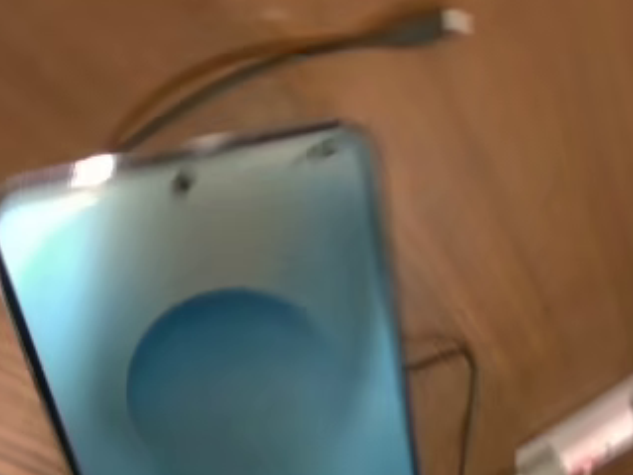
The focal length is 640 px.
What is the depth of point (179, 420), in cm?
12.4
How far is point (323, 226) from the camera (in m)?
0.118
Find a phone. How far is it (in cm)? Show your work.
Location: (190, 264)
Endpoints: (54, 425), (403, 377)
Apparent span = √((403 - 54)² + (425 - 377)²) = 352 px
Actual span ≈ 6.8 cm
Distance from the camera = focal length · actual span / apparent span = 640 · 6.8 / 352 = 12.4 cm
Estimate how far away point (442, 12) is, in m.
0.264
